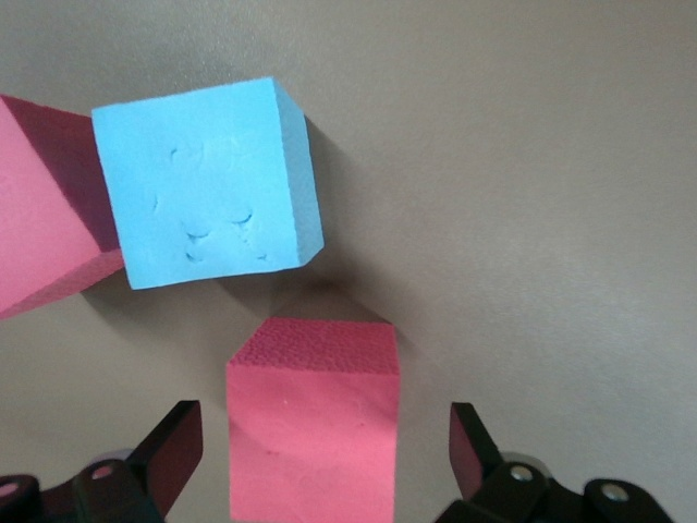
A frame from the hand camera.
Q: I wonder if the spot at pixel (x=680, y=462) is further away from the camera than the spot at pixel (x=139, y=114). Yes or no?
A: Yes
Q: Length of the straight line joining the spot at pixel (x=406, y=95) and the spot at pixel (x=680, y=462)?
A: About 22.0 cm
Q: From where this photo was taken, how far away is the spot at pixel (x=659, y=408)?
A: About 20.1 cm
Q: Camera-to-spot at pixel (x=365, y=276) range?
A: About 19.8 cm
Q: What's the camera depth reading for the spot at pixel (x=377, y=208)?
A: About 19.3 cm
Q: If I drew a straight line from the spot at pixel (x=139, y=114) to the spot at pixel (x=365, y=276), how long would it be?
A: About 11.1 cm
